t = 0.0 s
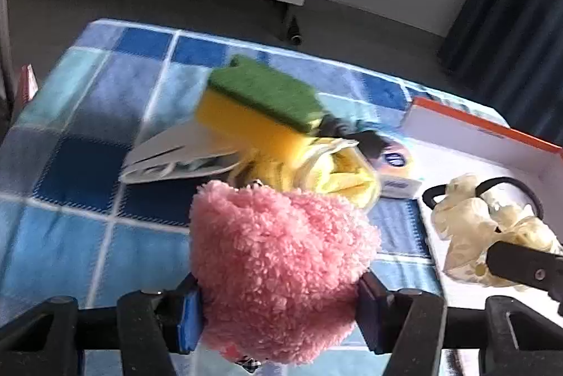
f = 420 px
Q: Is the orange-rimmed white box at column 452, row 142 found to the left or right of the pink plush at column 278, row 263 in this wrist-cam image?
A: Right.
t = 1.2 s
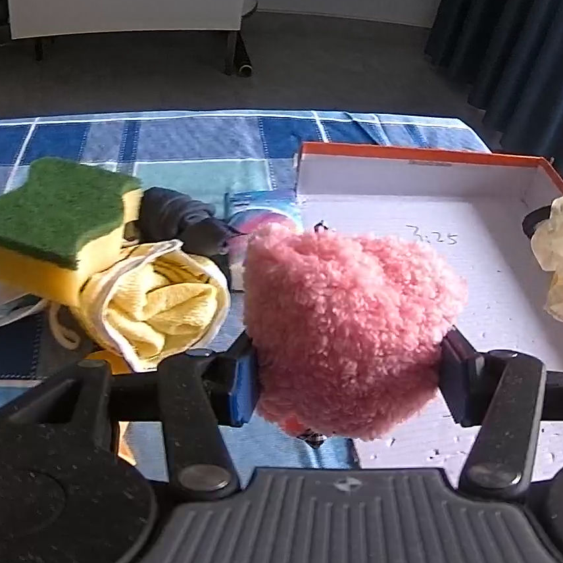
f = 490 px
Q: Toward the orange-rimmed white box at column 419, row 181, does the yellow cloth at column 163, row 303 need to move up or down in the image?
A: Up.
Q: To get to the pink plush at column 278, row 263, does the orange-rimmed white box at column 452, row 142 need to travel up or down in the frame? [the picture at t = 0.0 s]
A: Down.
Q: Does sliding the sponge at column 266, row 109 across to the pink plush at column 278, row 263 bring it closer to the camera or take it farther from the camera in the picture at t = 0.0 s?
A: Closer.
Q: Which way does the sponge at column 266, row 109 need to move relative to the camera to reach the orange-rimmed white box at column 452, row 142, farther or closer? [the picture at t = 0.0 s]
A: Farther.
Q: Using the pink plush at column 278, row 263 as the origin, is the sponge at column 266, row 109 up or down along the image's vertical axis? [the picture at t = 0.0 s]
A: Up.
